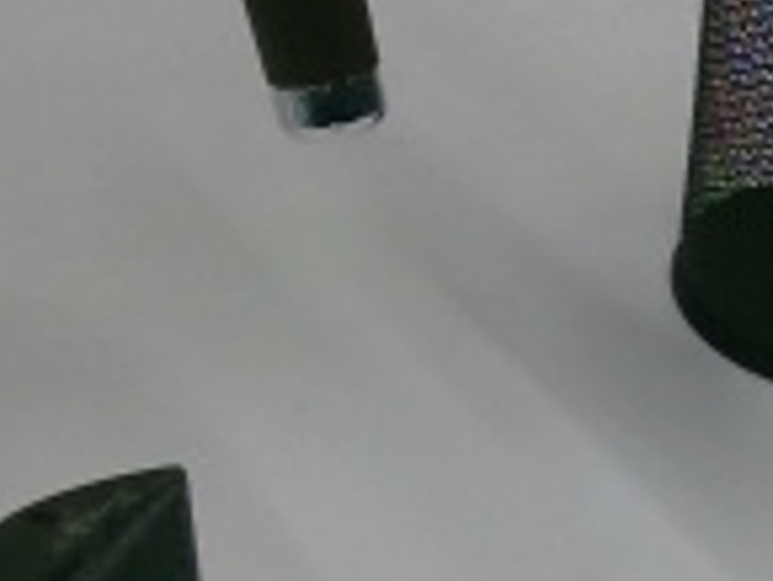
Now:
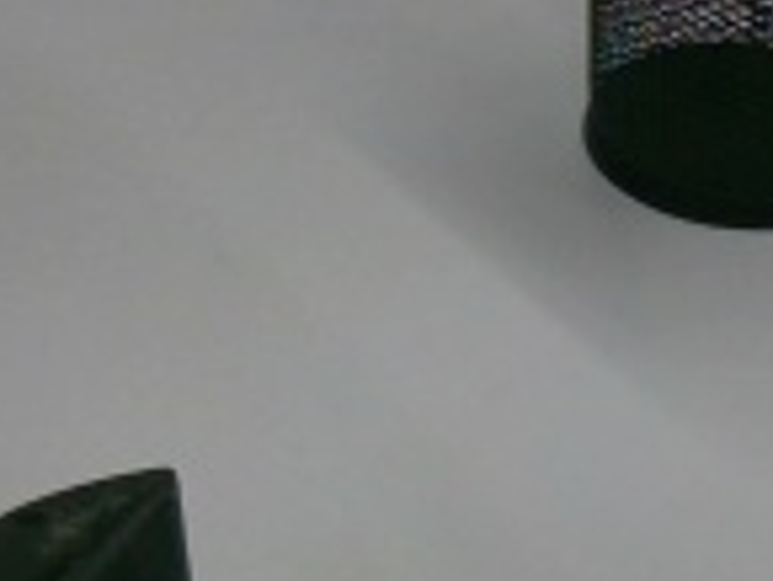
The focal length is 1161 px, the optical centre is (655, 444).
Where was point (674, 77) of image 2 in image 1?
[770, 218]
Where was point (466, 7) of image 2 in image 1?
[544, 122]
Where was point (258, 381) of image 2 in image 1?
[328, 539]
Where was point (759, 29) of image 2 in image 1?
out of view
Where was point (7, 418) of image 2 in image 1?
hidden
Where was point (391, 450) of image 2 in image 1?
out of view
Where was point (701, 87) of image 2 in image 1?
out of view
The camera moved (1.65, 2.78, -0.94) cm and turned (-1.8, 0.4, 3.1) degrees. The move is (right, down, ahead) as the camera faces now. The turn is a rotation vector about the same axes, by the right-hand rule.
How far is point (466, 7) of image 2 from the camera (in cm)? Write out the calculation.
In image 1: (544, 122)
Lens distortion: small
With the camera's turn undone = (544, 122) rotated by (1.8, -0.4, -3.1) degrees = (516, 89)
Shift in y = 89 - 7 = 82 px
Pixels from centre = 89 - 444 = -355 px
Depth = (focal length · move down - pixels from centre · move ahead) / shift = (1161 · 2.78 - (-355) · (-0.94)) / 82 = (3227.58 - 333.7) / 82 = 2893.88 / 82 = 35.3 cm
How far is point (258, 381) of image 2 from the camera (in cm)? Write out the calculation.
In image 1: (328, 539)
Lens distortion: small
With the camera's turn undone = (328, 539) rotated by (1.8, -0.4, -3.1) degrees = (325, 520)
Shift in y = 520 - 381 = 139 px
Pixels from centre = 520 - 444 = 76 px
Depth = (focal length · move down - pixels from centre · move ahead) / shift = (1161 · 2.78 - 76 · (-0.94)) / 139 = (3227.58 - (-71.44)) / 139 = 3299.02 / 139 = 23.7 cm
